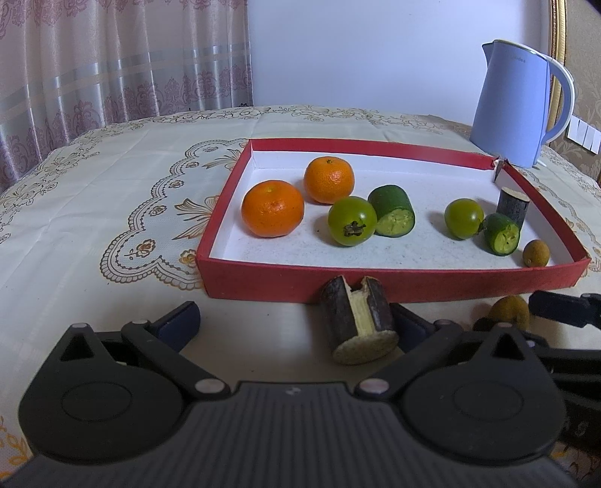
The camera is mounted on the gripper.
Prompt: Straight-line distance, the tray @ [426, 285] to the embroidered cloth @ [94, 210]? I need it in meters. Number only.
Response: 0.309

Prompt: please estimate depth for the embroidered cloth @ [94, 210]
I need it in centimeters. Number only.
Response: 24.4

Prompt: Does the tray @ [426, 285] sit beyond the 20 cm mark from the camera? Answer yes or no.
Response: no

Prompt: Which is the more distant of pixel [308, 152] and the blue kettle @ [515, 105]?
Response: blue kettle @ [515, 105]

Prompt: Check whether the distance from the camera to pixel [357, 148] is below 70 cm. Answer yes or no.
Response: yes

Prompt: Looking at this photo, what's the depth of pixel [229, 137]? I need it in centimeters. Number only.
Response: 39.4

